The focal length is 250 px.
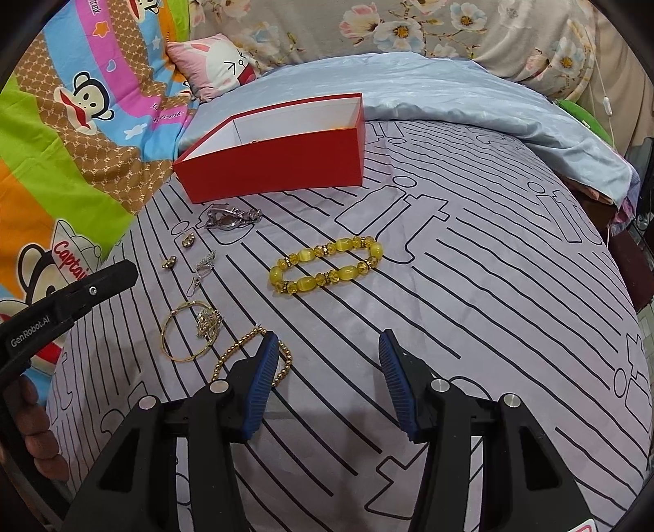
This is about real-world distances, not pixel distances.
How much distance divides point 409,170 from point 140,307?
0.326m

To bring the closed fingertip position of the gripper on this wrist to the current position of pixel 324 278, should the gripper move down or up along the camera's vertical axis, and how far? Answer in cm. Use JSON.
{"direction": "up", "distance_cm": 3.5}

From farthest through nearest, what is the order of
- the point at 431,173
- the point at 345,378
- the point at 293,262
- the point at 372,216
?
the point at 431,173 > the point at 372,216 > the point at 293,262 > the point at 345,378

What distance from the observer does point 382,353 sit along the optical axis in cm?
11.9

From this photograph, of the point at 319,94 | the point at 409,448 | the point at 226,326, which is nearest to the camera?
the point at 409,448

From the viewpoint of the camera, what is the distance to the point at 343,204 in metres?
0.238

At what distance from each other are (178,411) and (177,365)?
118 millimetres

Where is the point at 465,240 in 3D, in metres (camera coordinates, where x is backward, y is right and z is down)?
(-0.191, 0.116, -0.030)

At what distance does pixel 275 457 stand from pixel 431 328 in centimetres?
12.5

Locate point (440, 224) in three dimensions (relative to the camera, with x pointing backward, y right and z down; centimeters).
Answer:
(-20.6, 9.9, -4.6)

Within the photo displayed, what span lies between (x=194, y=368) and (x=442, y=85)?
0.728 meters

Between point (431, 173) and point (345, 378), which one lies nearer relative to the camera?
point (345, 378)

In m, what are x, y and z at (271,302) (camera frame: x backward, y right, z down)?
(-0.186, -0.043, 0.020)

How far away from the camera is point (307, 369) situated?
151 millimetres

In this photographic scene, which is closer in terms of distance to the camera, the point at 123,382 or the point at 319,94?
the point at 123,382

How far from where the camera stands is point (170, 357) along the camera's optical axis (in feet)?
0.547

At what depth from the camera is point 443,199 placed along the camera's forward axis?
0.225 meters

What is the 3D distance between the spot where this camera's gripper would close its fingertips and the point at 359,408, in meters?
0.043

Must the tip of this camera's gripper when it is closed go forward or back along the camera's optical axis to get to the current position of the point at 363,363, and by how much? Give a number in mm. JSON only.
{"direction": "forward", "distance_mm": 19}

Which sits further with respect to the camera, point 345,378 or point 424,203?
point 424,203

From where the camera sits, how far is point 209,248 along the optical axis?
23.6 cm

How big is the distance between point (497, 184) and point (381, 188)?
14.2 cm

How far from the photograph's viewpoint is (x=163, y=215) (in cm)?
29.7

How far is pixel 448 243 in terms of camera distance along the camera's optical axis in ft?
0.628

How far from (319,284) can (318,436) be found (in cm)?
10.6

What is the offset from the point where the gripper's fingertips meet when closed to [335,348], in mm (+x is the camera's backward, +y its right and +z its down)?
(-28, 4, 9)

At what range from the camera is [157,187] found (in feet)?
1.355
